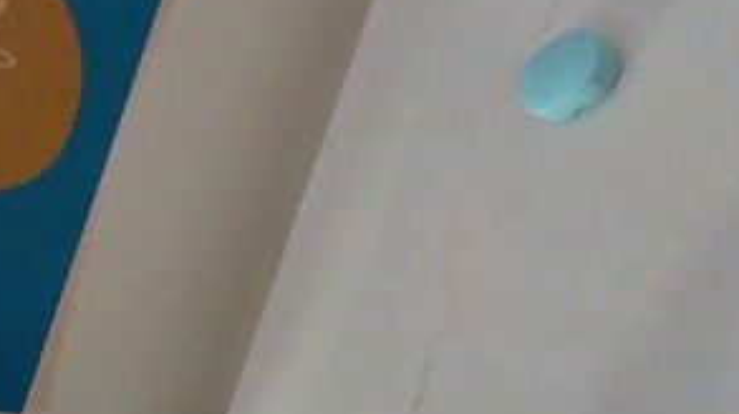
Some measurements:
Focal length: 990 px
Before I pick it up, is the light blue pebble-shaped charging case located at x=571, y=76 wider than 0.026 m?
yes

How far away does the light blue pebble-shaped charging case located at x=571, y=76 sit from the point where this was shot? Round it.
about 0.55 m

